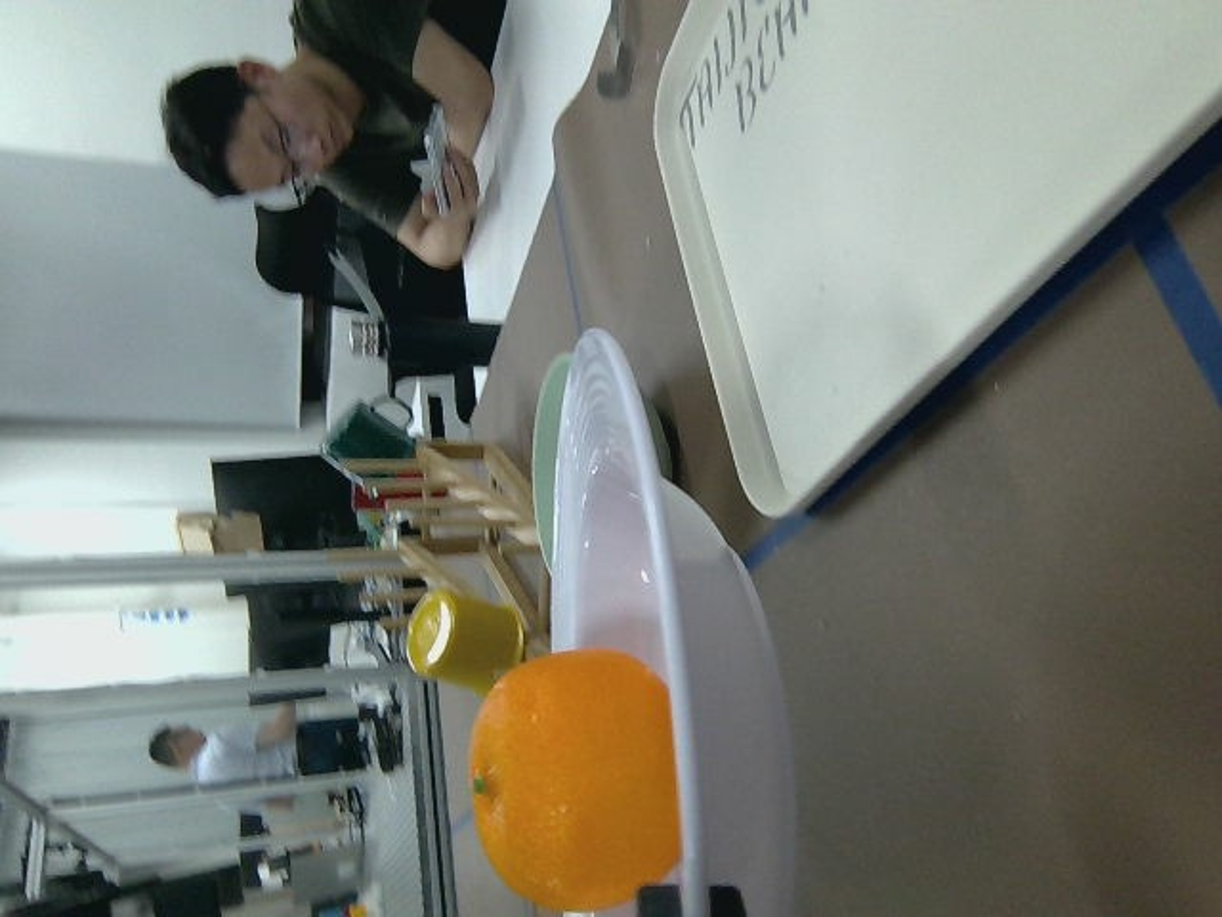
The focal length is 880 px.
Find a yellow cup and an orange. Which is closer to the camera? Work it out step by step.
Yellow cup: pixel (464, 639), depth ≈ 69.1 cm
Orange: pixel (575, 791), depth ≈ 18.7 cm
Compare the depths: 18.7 < 69.1
Answer: orange
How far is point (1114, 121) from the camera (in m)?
0.234
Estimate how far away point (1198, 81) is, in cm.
21.3
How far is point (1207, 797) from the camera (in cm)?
21.0
